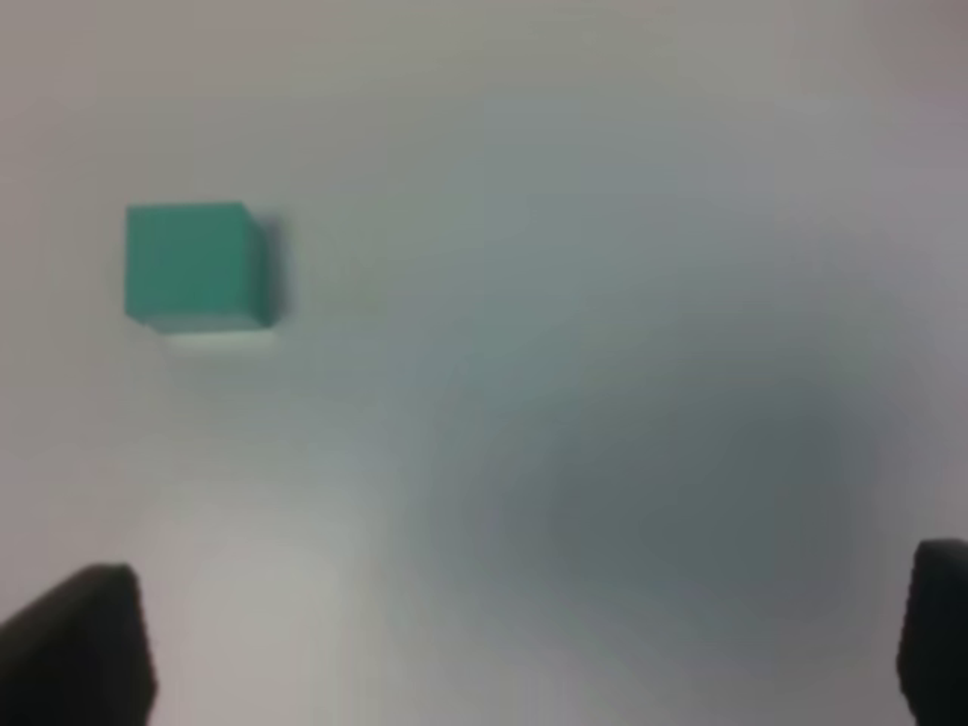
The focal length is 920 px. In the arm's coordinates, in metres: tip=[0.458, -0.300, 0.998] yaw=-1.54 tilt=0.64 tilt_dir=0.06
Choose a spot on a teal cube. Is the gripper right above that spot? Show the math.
Teal cube: at (197, 279)
Where the gripper would land: (484, 595)
Offset right in the picture ~ -0.106 m
Offset up in the picture ~ 0.113 m
Picture right, in the arm's axes = (cos(yaw), sin(yaw)) = (cos(-1.54), sin(-1.54)) = (0.031, -1.000)
Picture up, in the arm's axes = (-sin(yaw), cos(yaw)) = (1.000, 0.031)
Move = offset right * picture right + offset up * picture up = -0.106 * (0.031, -1.000) + 0.113 * (1.000, 0.031) = (0.110, 0.110) m
New position = tip + move = (0.458, -0.300) + (0.110, 0.110) = (0.568, -0.190) m
Length of the move = sqrt(0.110**2 + 0.110**2) = 0.156 m
Lined up (within 0.02 m)? 0.156 >= 0.02, so no
